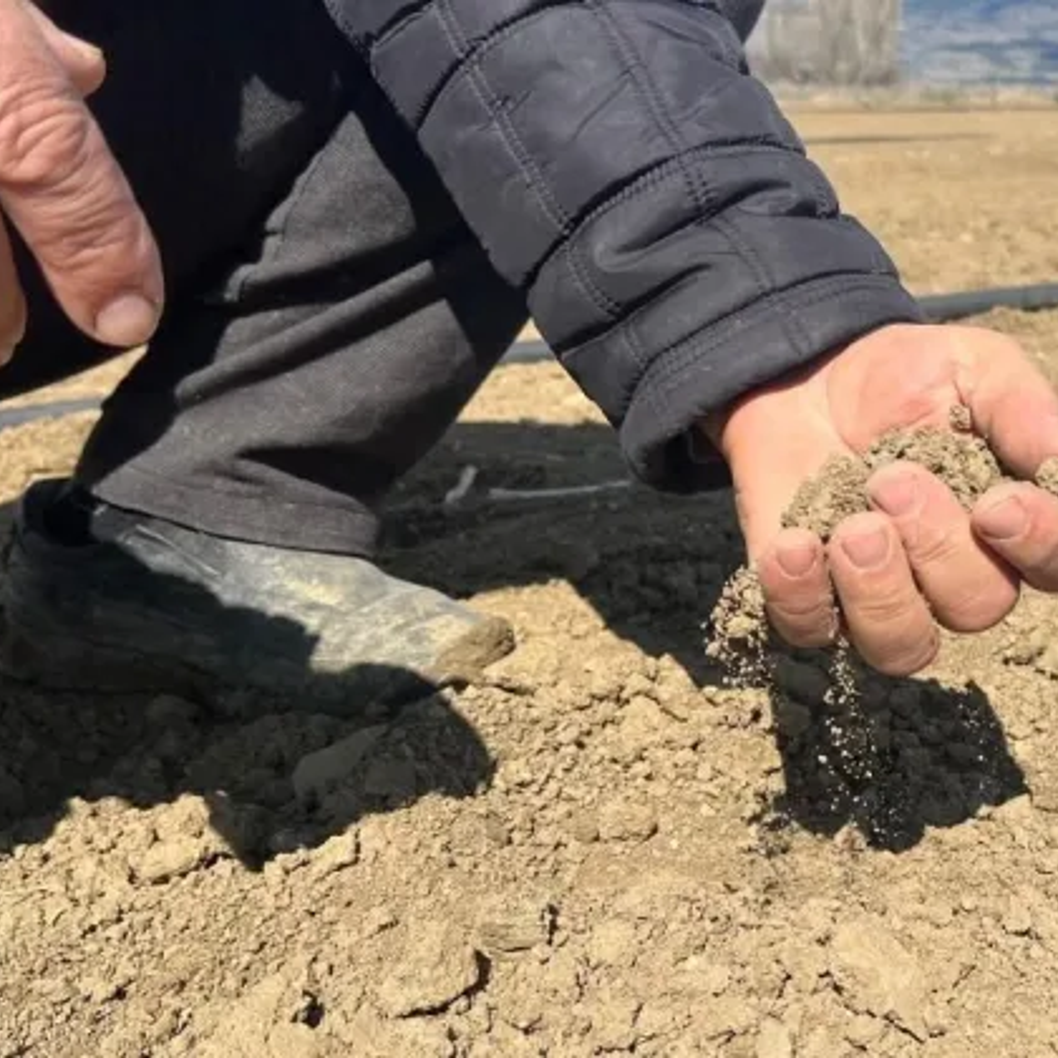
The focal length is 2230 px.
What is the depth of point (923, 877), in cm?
106.4
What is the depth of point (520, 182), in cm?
103.5
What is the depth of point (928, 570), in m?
0.937
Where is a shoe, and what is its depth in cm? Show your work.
Location: (217, 613)
Opposite edges: (6, 583), (500, 658)
Size in pixels = √((500 - 6)² + (658 - 583)²) = 500 px
Physical size ≈ 27.0 cm
Distance = focal length × physical size / size in pixels = 2230 × 27.0 / 500 = 120.4 cm
